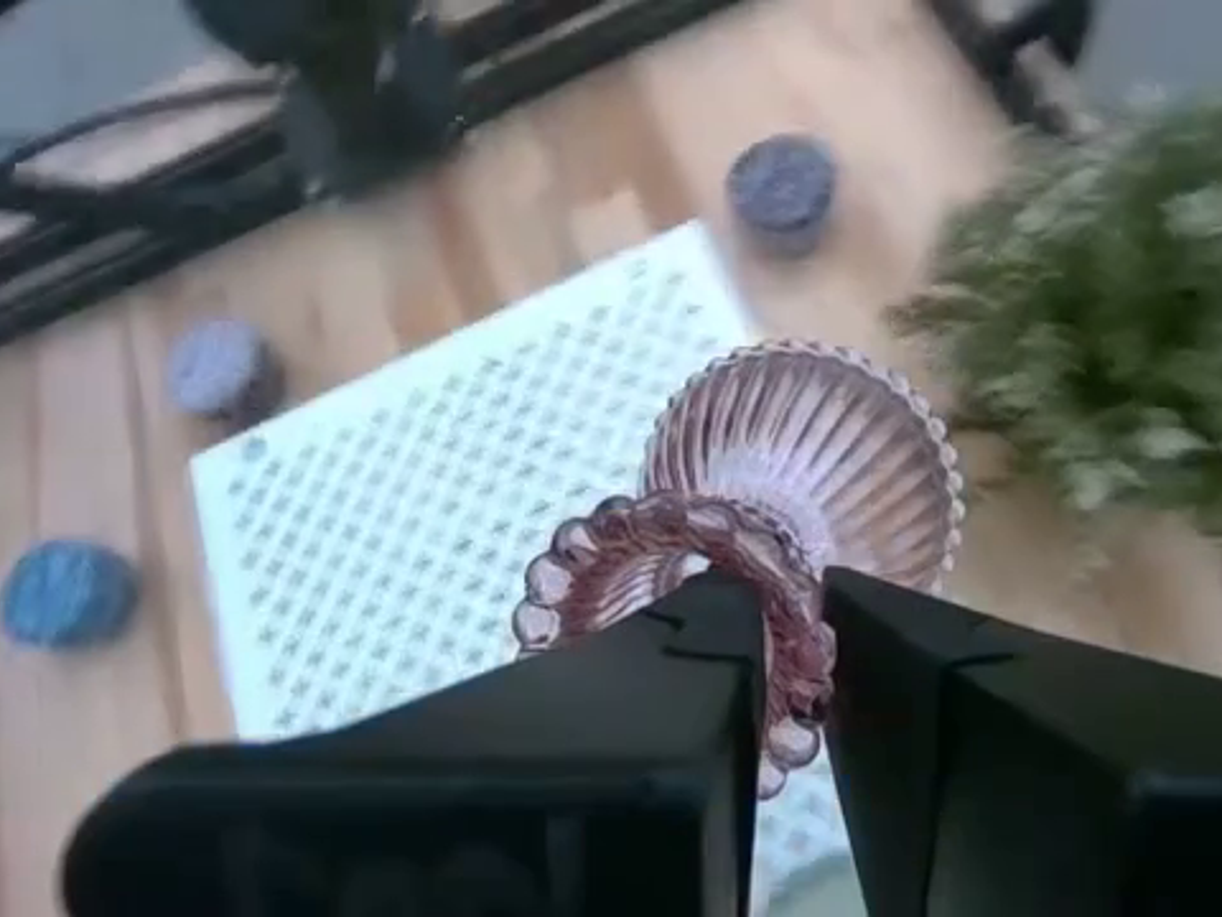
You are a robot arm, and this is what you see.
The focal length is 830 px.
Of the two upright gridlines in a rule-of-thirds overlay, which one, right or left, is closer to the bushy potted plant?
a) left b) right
b) right
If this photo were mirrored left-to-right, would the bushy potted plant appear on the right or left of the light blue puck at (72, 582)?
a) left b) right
a) left
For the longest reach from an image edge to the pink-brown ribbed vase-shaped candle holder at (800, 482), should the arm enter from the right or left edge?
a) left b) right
a) left
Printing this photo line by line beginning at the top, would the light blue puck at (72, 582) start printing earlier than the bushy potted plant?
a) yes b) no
b) no
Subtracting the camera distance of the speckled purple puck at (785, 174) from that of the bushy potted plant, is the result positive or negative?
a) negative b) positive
a) negative
